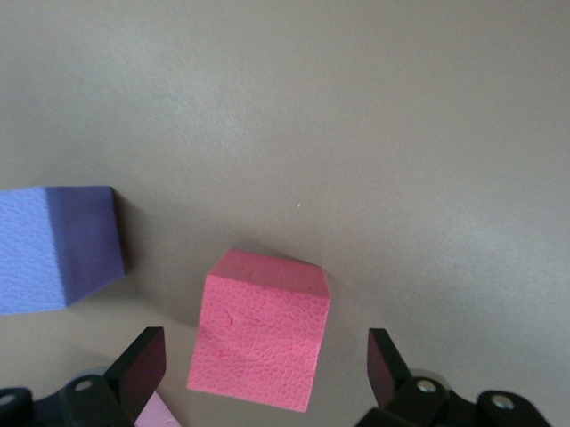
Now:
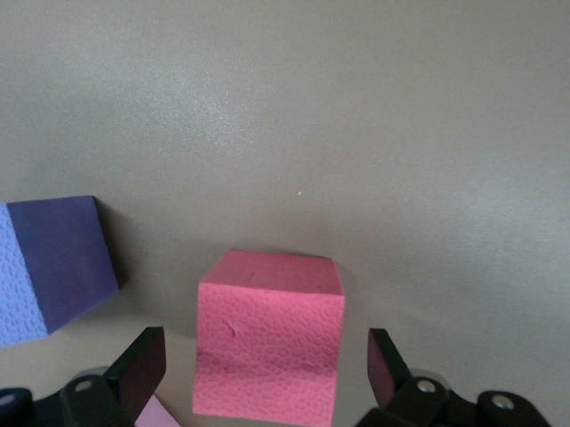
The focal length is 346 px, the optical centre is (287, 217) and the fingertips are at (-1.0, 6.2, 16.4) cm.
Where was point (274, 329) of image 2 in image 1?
[267, 321]
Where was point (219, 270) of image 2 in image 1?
[223, 266]
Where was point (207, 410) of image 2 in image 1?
[200, 387]
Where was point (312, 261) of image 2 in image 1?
[303, 267]
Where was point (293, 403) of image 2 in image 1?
[276, 387]
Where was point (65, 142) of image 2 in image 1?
[91, 136]
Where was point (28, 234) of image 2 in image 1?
[58, 217]
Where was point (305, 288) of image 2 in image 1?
[298, 289]
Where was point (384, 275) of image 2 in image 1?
[366, 285]
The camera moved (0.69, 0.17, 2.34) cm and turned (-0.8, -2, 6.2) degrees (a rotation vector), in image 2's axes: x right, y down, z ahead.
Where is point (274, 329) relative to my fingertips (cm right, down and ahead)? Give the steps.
Same point in image 1: (267, 321)
Lens distortion: small
Without the rotation = (267, 321) rotated by (0.8, 2, -6.2) degrees = (290, 317)
Shift in x = 290 - 274 = 16 px
Pixels from centre = 290 - 287 = 3 px
Depth = (focal length · move right - pixels from centre · move ahead) / shift = (346 · 0.69 - 3 · 2.34) / 16 = (238.74 - 7.02) / 16 = 231.72 / 16 = 14.5 cm
Right of the camera = (x - centre x) · depth / focal length = (274 - 287) · 14.5 / 346 = -0.5 cm
Down from the camera = (y - centre y) · depth / focal length = (329 - 217) · 14.5 / 346 = 4.7 cm
Offset = (right, down, depth) - fingertips = (-0.5, 4.7, 14.5) - (-1.0, 6.2, 16.4) = (0.5, -1.5, -1.9) cm
Between the fingers? maybe
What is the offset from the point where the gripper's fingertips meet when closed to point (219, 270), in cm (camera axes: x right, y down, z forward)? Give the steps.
Same point in image 1: (223, 266)
Lens distortion: small
Without the rotation = (223, 266) rotated by (0.8, 2, -6.2) degrees = (241, 267)
Shift in x = 241 - 219 = 22 px
Pixels from centre = 241 - 287 = -46 px
Depth = (focal length · move right - pixels from centre · move ahead) / shift = (346 · 0.69 - (-46) · 2.34) / 22 = (238.74 - (-107.64)) / 22 = 346.38 / 22 = 15.7 cm
Right of the camera = (x - centre x) · depth / focal length = (219 - 287) · 15.7 / 346 = -3.1 cm
Down from the camera = (y - centre y) · depth / focal length = (270 - 217) · 15.7 / 346 = 2.4 cm
Offset = (right, down, depth) - fingertips = (-3.1, 2.4, 15.7) - (-1.0, 6.2, 16.4) = (-2.1, -3.8, -0.7) cm
Between the fingers? no
